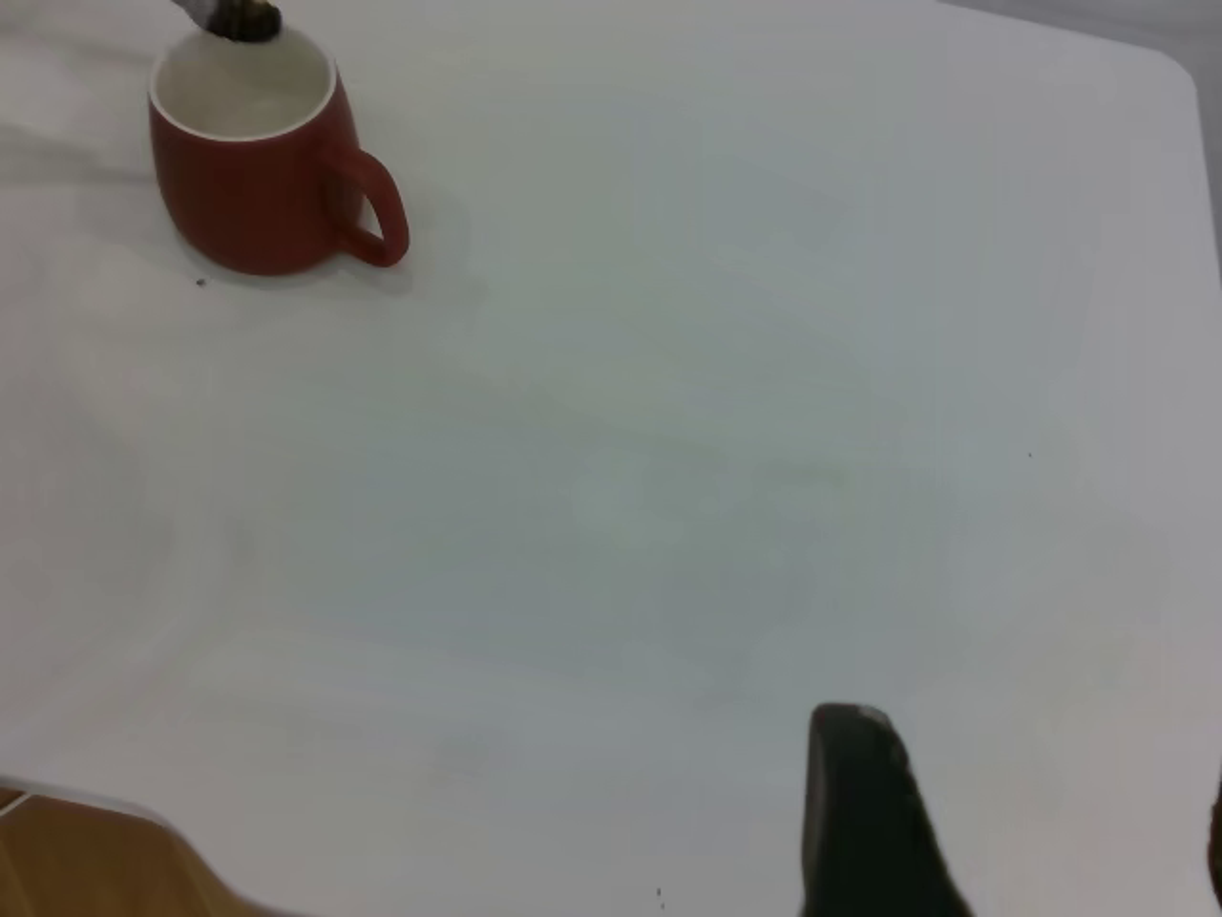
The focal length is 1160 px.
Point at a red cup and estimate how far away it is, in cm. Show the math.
Location: (264, 172)
Opposite edges: (269, 43), (286, 272)
Apparent size = √((286 − 269)² + (272 − 43)²) = 230 px
Physical size ≈ 10.6 cm
Depth = focal length × physical size ÷ apparent size = 1160 × 10.6 ÷ 230 = 53.5 cm
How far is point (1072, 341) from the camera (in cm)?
60.7
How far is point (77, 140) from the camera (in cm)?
61.7
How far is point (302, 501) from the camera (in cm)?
52.2
